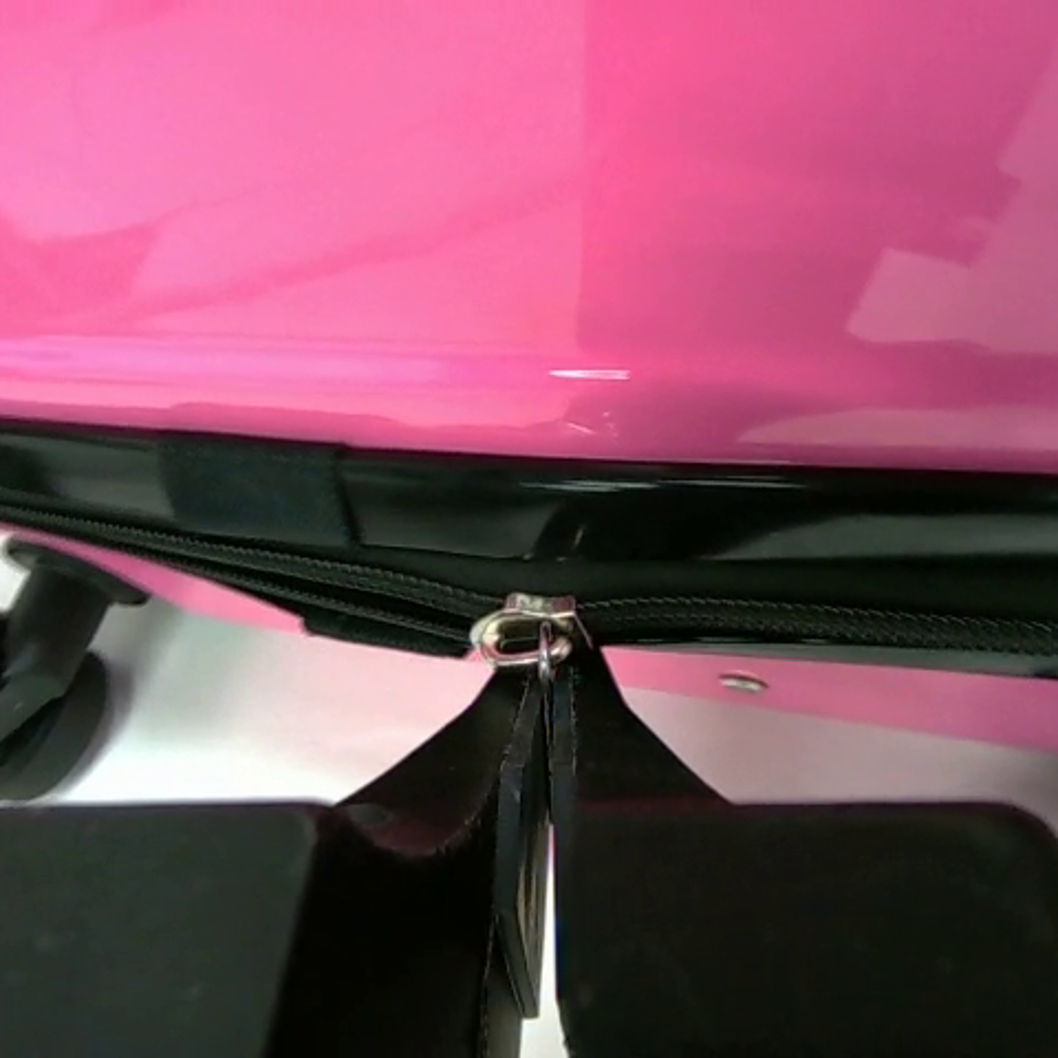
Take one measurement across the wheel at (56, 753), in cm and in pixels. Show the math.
Physical size ≈ 2.1 cm
Endpoints: (31, 721), (72, 773)
Size in the image = √((72 − 31)² + (773 − 721)²) = 66 px
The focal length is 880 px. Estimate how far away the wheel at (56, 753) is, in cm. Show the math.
Depth = focal length × physical size ÷ size in the image = 880 × 2.1 ÷ 66 = 28.0 cm
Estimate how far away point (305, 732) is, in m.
0.263
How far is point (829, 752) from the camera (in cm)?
21.7
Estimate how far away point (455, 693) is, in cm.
25.7
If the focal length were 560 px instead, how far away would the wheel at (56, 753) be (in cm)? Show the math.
Depth = focal length × physical size ÷ size in the image = 560 × 2.1 ÷ 66 = 17.8 cm
